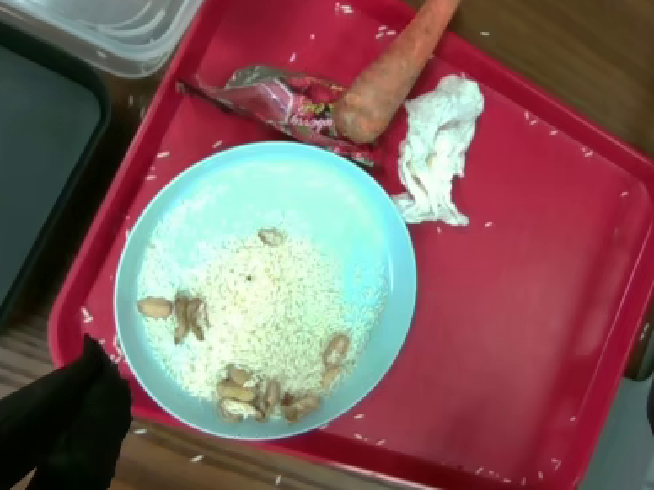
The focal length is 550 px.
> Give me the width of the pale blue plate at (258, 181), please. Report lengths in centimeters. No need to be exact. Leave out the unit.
18
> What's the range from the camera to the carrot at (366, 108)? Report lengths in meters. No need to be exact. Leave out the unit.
0.34
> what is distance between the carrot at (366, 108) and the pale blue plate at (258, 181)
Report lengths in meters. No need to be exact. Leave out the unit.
0.08
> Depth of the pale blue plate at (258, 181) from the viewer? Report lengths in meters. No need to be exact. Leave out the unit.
0.34
